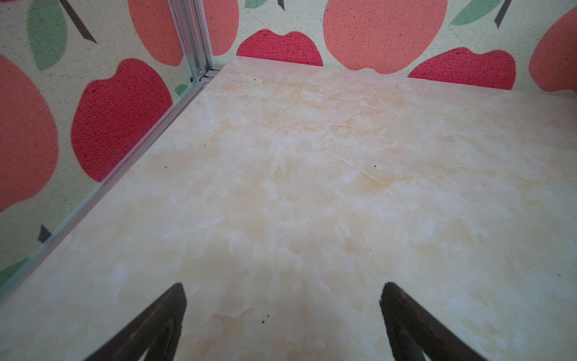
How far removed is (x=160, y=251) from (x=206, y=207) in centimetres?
4.9

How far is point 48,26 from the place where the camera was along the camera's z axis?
7.66 inches

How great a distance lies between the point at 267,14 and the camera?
14.08 inches

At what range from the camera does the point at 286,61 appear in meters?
0.404

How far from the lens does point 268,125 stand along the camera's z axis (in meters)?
0.274

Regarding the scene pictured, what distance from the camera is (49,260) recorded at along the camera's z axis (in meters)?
0.159

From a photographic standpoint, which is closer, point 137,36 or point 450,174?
point 450,174

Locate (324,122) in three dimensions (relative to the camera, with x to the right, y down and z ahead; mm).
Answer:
(56, -70, 281)

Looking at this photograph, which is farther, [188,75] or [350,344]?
[188,75]

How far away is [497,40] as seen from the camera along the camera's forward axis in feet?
1.069

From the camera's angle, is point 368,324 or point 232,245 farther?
point 232,245

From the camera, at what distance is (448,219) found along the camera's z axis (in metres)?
0.190

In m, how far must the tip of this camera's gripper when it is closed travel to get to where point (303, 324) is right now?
0.061

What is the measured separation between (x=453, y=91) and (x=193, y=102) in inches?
16.96

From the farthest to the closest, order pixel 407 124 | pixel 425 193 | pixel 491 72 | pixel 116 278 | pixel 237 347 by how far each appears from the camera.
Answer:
pixel 491 72 > pixel 407 124 > pixel 425 193 > pixel 116 278 > pixel 237 347

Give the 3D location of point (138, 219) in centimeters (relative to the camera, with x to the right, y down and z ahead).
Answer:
(-13.2, 3.6, 18.3)

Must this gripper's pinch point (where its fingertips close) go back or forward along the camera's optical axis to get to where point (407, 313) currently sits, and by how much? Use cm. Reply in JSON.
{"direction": "back", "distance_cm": 1.9}

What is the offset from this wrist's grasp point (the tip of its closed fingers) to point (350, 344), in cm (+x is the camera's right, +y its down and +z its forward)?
(4.4, 5.1, 3.7)

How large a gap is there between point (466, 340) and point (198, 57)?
1.696 ft

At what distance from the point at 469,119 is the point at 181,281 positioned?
406 millimetres

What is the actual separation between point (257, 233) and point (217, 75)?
29.5 centimetres

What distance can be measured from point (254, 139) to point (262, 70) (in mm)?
185

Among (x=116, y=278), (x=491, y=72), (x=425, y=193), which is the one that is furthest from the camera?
(x=491, y=72)

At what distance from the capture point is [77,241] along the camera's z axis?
0.169 metres

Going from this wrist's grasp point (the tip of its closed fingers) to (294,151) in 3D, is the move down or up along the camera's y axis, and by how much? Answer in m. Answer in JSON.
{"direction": "up", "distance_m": 0.079}

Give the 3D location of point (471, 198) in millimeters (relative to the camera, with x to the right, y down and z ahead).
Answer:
(192, 20, 206)

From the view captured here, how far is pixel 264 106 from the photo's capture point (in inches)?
11.84
